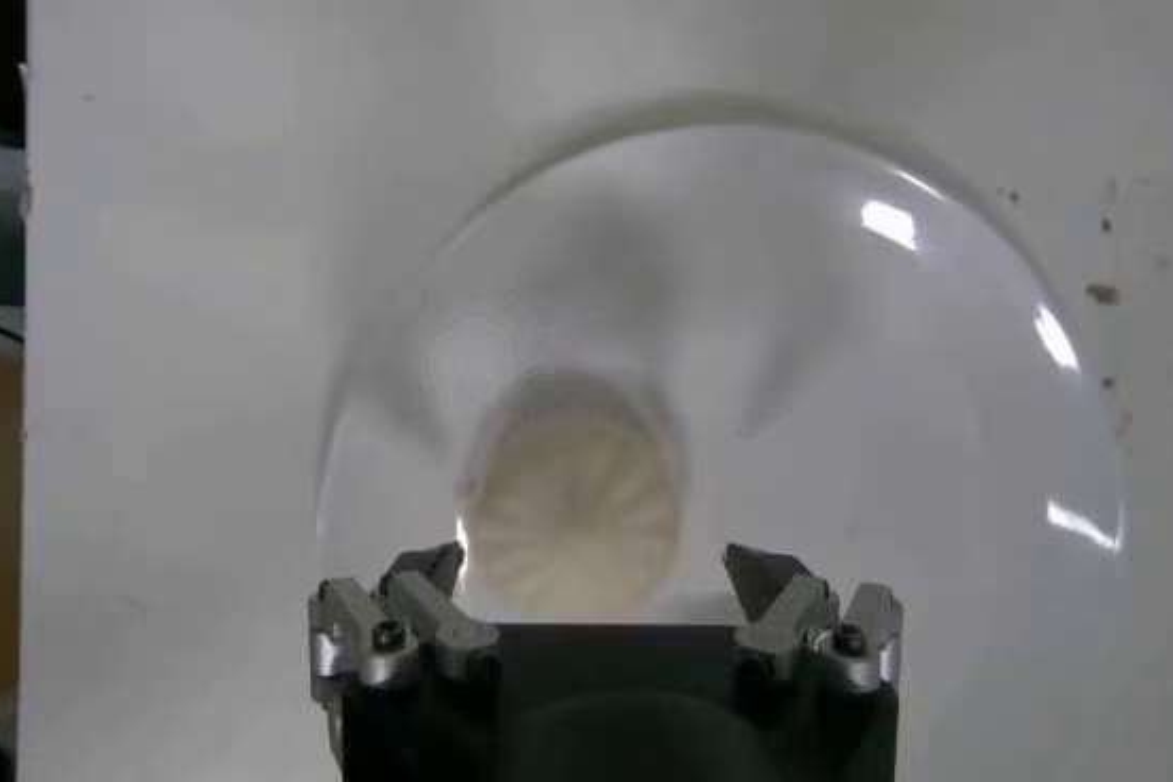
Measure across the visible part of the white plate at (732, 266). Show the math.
Actual span ≈ 31.0 cm
Edge pixels: (399, 290), (1126, 550)
Apparent span = √((1126 - 399)² + (550 - 290)²) = 772 px
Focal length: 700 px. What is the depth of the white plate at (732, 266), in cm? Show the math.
Distance from the camera = focal length · actual span / apparent span = 700 · 31.0 / 772 = 28.1 cm
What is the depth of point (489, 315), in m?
0.268
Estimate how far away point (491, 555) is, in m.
0.281
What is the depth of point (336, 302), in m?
0.279
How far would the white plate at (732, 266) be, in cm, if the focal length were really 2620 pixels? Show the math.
Distance from the camera = focal length · actual span / apparent span = 2620 · 31.0 / 772 = 105.2 cm
